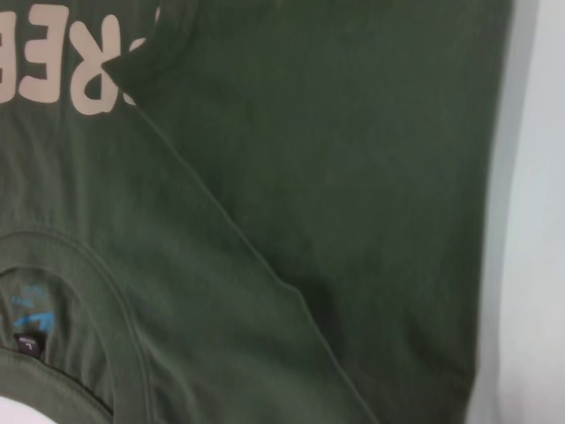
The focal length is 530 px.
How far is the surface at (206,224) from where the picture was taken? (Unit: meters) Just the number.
0.251
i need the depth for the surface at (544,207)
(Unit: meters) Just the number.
0.190
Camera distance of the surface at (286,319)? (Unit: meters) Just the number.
0.231
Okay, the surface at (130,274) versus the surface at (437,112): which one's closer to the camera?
surface at (437,112)
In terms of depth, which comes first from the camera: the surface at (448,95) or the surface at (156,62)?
surface at (448,95)
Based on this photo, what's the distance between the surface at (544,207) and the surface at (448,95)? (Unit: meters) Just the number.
0.053
